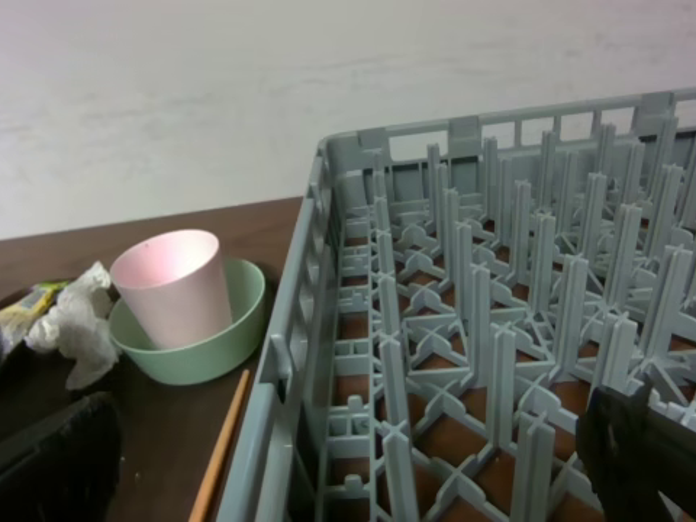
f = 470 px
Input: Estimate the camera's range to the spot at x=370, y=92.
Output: 55.8 centimeters
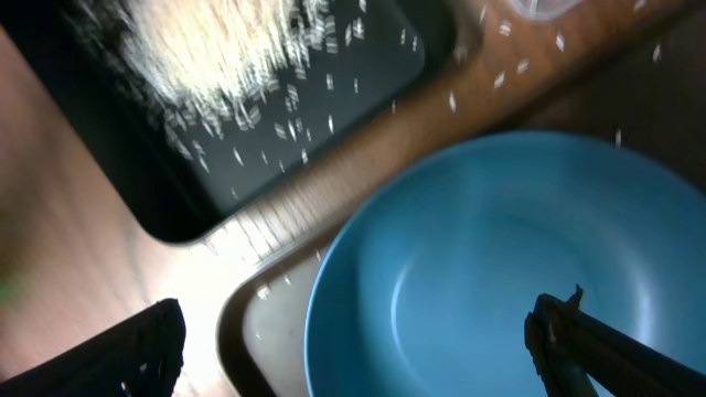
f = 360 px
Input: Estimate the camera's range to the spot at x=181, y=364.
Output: 9.6 centimeters
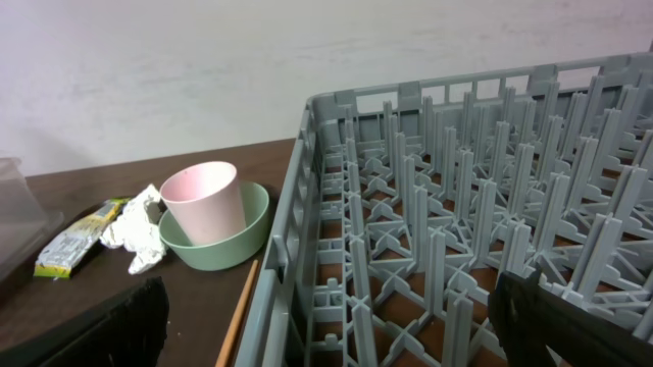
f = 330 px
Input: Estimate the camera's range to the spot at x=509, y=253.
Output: 23.4 centimeters
